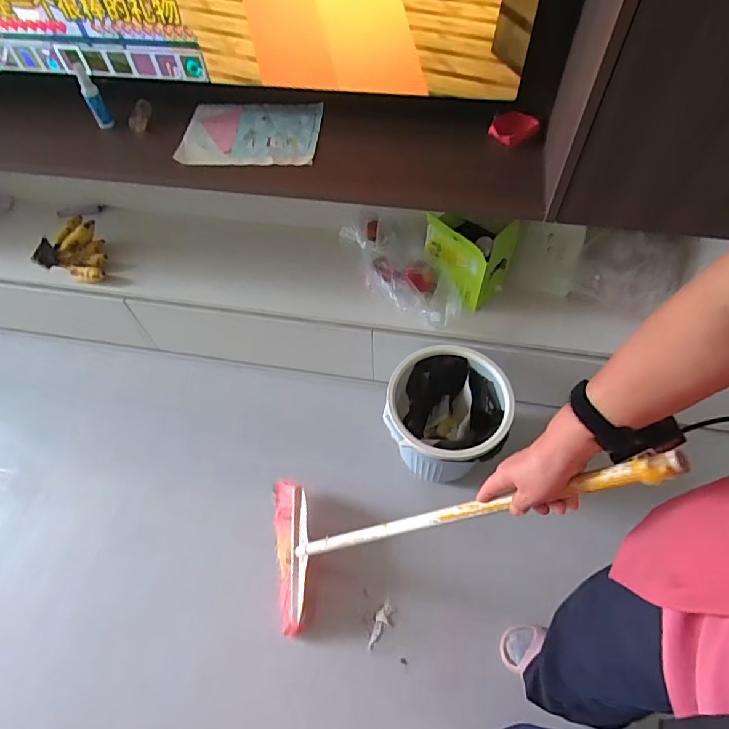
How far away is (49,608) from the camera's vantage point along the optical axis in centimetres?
115.0

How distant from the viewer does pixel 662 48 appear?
1.883ft

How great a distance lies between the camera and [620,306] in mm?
1006

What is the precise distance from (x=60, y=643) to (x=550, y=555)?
45.39 inches

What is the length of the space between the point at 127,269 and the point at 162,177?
0.41 metres

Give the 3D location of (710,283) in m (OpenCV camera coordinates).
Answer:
(0.258, -0.060, 0.354)

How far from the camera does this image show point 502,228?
3.165 ft

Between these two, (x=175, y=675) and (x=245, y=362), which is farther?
(x=245, y=362)

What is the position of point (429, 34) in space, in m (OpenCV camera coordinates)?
(0.104, -0.527, 0.759)

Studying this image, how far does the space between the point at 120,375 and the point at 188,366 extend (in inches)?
8.83

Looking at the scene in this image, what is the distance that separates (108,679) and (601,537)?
1134 mm

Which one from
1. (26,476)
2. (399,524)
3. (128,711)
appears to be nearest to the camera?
(399,524)

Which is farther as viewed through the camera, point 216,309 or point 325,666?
point 216,309

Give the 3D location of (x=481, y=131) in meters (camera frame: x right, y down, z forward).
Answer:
(0.213, -0.424, 0.865)

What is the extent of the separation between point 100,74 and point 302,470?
1075 mm

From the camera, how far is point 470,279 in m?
1.05

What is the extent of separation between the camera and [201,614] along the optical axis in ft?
3.57

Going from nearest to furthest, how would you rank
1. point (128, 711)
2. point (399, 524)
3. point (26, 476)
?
point (399, 524) → point (128, 711) → point (26, 476)

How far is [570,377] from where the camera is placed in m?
1.14

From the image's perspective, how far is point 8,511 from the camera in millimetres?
1297

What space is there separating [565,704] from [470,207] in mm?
927

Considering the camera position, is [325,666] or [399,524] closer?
[399,524]

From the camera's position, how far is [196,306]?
1.18m
